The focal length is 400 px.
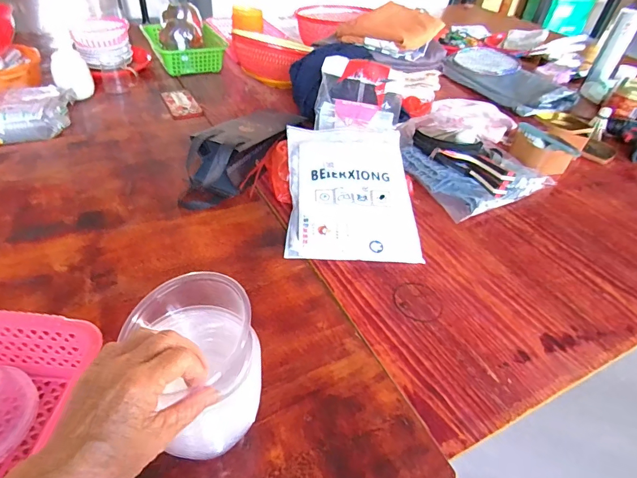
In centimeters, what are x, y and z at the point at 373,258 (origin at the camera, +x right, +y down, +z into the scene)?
(8.8, 3.2, 65.6)

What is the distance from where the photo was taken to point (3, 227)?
640 mm

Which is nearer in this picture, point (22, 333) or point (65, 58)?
point (22, 333)

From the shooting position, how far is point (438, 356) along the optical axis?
54.1 centimetres

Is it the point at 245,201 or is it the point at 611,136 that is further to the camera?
the point at 611,136

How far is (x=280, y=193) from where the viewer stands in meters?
0.749

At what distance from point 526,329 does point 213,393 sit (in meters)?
0.481

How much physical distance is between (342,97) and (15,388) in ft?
2.442

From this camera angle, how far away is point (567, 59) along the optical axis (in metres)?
1.496

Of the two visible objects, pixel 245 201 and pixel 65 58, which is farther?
pixel 65 58

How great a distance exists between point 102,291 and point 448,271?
1.760ft

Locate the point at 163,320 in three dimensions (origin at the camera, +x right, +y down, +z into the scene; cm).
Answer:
(-15.0, 7.8, 37.8)

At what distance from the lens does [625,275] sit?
2.354 ft

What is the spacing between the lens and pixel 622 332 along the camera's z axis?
24.07 inches

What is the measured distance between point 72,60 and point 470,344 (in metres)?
1.149

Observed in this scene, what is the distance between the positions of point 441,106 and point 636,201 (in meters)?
0.483

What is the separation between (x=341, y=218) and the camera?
2.257 ft

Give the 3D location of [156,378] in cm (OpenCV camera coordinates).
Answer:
(-10.5, 9.0, 25.2)

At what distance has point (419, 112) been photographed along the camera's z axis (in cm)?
105.8

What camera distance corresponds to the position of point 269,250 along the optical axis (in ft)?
2.143

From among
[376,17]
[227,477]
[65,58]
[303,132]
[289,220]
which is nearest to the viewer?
[227,477]

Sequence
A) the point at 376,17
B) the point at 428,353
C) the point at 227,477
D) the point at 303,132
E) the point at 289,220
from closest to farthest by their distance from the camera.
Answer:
the point at 227,477 → the point at 428,353 → the point at 289,220 → the point at 303,132 → the point at 376,17

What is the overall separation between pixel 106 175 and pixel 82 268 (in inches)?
9.52
